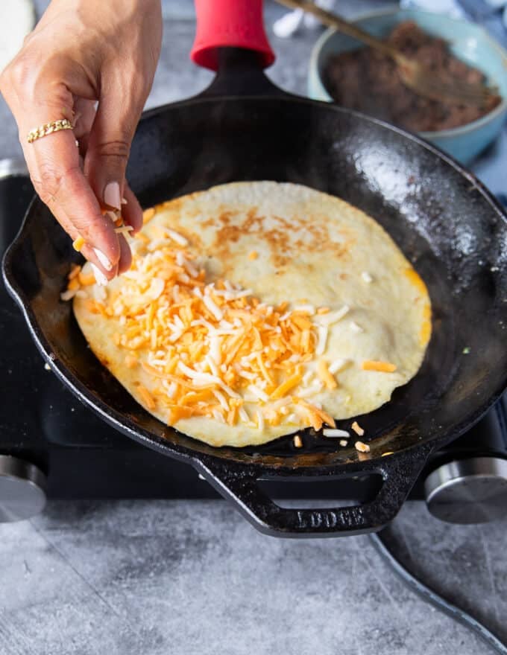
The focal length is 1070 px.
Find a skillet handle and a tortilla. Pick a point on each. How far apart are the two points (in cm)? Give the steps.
Skillet handle: pixel (319, 518), depth ~ 50.4 cm
Tortilla: pixel (274, 274), depth ~ 64.9 cm
Gap in the image plane ~ 12.3 cm
Depth gap = 64.9 - 50.4 = 14.5 cm
Straight-line distance = sqrt(gap in the image plane**2 + depth gap**2) = sqrt(12.3**2 + 14.5**2) = 19.0 cm
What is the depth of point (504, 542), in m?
0.637
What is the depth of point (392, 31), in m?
0.873
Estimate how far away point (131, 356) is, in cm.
60.1
